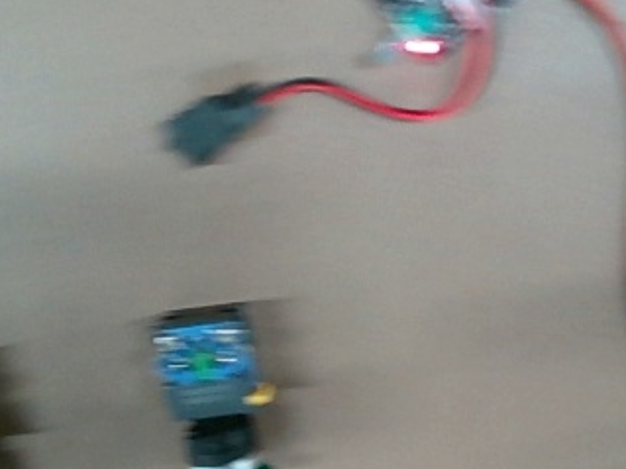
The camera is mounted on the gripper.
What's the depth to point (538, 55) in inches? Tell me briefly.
It's roughly 11.7 inches from the lens.
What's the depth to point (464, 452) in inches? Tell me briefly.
It's roughly 13.0 inches from the lens.
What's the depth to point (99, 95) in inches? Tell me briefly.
It's roughly 12.0 inches from the lens.
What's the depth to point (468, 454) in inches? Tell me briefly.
It's roughly 13.0 inches from the lens.
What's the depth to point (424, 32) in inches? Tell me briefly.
It's roughly 11.4 inches from the lens.
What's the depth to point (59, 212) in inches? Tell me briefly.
It's roughly 12.4 inches from the lens.
